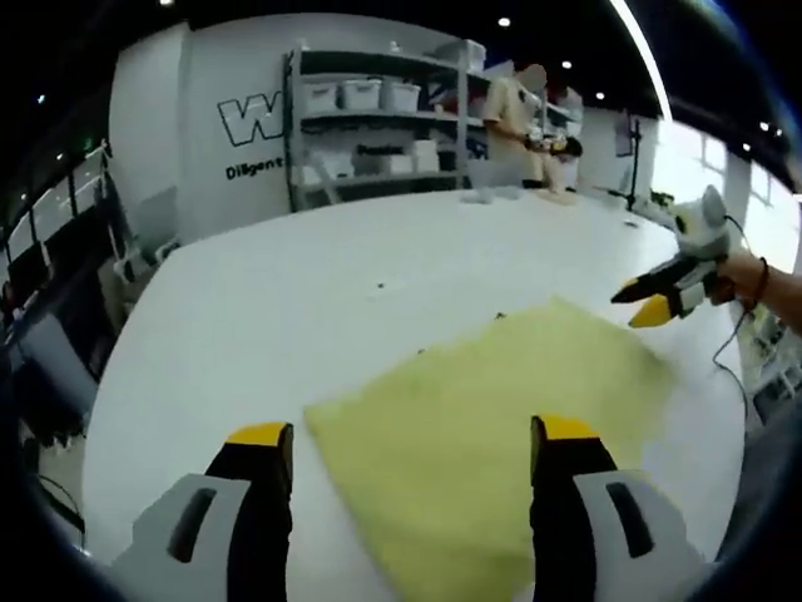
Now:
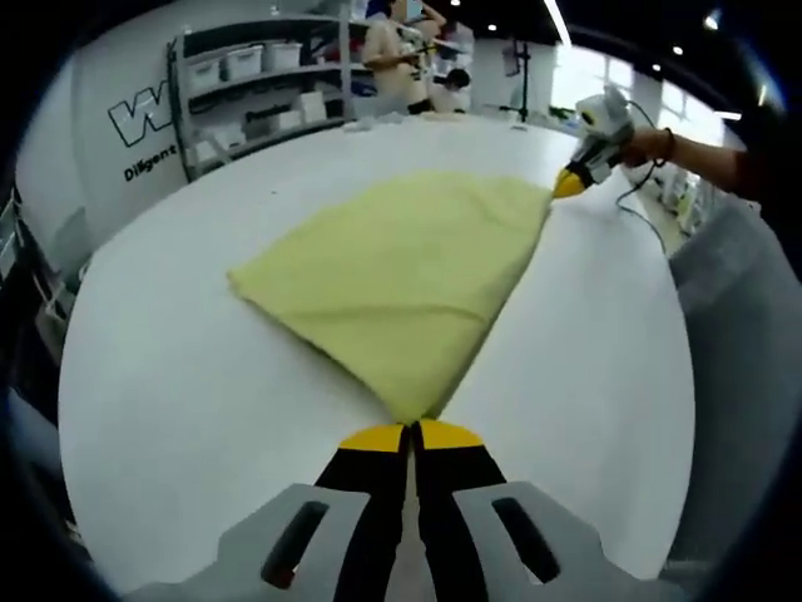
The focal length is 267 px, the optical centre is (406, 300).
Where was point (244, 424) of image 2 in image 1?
[311, 598]
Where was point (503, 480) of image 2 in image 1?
on the gripper
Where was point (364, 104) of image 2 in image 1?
[479, 170]
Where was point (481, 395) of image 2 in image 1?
out of view
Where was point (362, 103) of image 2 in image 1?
[478, 169]
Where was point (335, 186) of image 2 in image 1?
[450, 301]
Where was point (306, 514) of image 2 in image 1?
on the gripper
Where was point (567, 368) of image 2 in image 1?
out of view
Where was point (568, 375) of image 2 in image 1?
out of view
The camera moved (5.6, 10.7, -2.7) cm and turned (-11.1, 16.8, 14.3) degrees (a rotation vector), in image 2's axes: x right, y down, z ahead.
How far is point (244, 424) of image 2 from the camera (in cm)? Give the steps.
Same point in image 1: (311, 598)
Lens distortion: too large to triangulate
Estimated depth: about 12.0 cm
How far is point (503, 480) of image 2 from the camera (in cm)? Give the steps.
Same point in image 1: it moves with the camera, so can't triangulate
Estimated depth: about 6.2 cm
